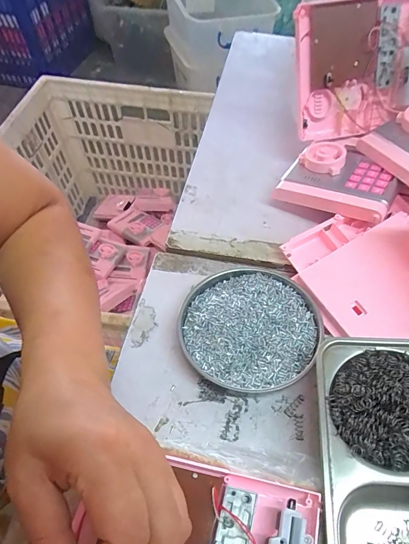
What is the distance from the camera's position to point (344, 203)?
39.9cm

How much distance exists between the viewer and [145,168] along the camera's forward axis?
4.630ft

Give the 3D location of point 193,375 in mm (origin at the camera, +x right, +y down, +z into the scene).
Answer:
(-9, 100, 323)

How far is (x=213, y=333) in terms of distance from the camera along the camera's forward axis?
0.333 m

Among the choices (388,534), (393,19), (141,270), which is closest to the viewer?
(388,534)

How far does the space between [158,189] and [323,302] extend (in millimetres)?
1163

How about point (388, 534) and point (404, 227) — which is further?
point (404, 227)

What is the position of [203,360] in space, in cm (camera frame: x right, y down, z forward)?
(0.1, 8.4, 31.7)

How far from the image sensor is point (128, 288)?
1052 mm

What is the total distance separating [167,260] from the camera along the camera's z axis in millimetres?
420

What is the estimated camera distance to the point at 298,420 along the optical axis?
0.959ft

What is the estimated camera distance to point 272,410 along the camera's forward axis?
30.0 centimetres

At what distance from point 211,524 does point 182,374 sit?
136mm

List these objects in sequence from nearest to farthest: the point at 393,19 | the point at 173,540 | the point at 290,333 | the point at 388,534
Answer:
the point at 173,540 < the point at 388,534 < the point at 290,333 < the point at 393,19

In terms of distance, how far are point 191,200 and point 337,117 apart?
0.212m

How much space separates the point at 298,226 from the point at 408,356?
212 millimetres

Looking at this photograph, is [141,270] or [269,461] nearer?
[269,461]

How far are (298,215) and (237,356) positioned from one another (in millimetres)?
209

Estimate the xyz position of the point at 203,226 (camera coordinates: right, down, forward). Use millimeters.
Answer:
(2, -48, 440)

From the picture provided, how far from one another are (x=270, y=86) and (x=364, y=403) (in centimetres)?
59.0

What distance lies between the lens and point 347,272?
35.5 cm

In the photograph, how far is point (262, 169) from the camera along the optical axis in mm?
521

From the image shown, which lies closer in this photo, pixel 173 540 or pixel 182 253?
pixel 173 540
